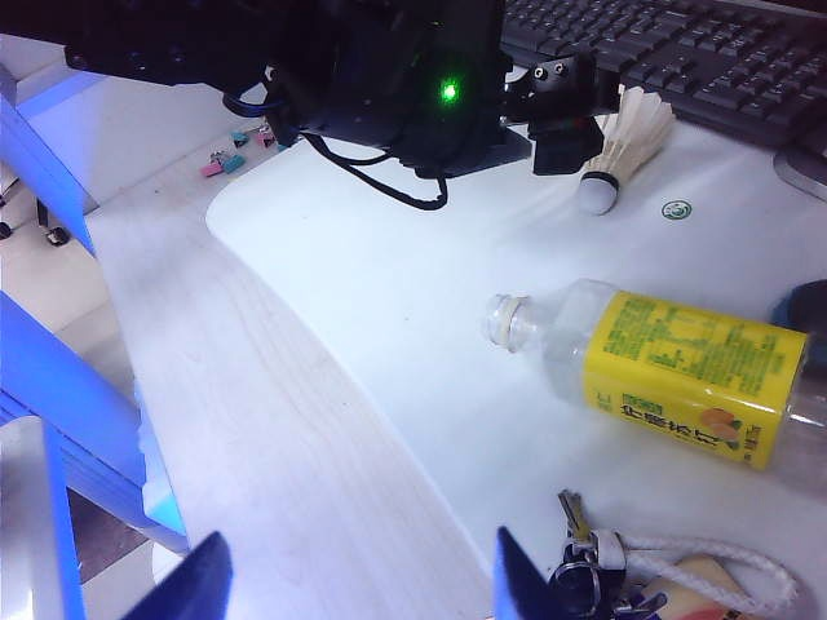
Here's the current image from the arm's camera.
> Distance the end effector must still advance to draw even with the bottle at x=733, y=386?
13.5 centimeters
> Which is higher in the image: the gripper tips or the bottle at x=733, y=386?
the bottle at x=733, y=386
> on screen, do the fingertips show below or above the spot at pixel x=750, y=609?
above
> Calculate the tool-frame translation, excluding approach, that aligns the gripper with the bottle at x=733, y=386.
right: 13.8 centimeters, then down: 7.6 centimeters
